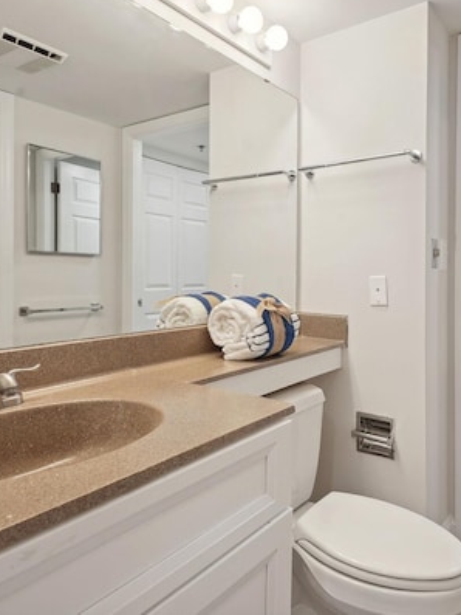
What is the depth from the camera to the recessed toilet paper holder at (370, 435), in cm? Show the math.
Opposite edges: (374, 414), (374, 455)
Real span parallel to the image plane ≈ 15.7 cm
Span in pixels = 455 − 414 = 41 px
Focal length ≈ 460 px
Distance = focal length × real span ÷ span in pixels = 460 × 15.7 ÷ 41 = 176.1 cm
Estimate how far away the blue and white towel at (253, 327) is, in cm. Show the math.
Opposite edges: (206, 327), (299, 327)
Real span parallel to the image plane ≈ 30.3 cm
Span in pixels = 299 − 206 = 93 px
Distance = focal length × real span ÷ span in pixels = 460 × 30.3 ÷ 93 = 149.9 cm
